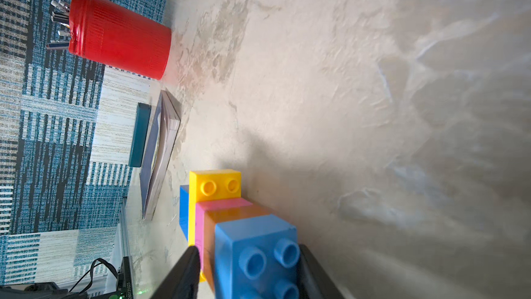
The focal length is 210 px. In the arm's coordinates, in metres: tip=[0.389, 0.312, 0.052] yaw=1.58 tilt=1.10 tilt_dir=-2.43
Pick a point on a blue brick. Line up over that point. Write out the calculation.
Blue brick: at (257, 248)
Where the gripper would land: (247, 260)
Offset right in the picture ≈ 0.020 m
Offset up in the picture ≈ 0.009 m
Picture right, in the arm's axes = (cos(yaw), sin(yaw)) = (cos(1.58), sin(1.58)) = (-0.009, 1.000)
Picture up, in the arm's axes = (-sin(yaw), cos(yaw)) = (-1.000, -0.009)
Move = offset right × picture right + offset up × picture up = 0.020 × (-0.009, 1.000) + 0.009 × (-1.000, -0.009) = (-0.009, 0.020) m
Target = tip + move = (0.389, 0.312) + (-0.009, 0.020) = (0.380, 0.332) m
Length of the move = √((-0.009)² + 0.020²) = 0.022 m
Already lined up (within 0.02 m)? 0.022 ≥ 0.02, so no
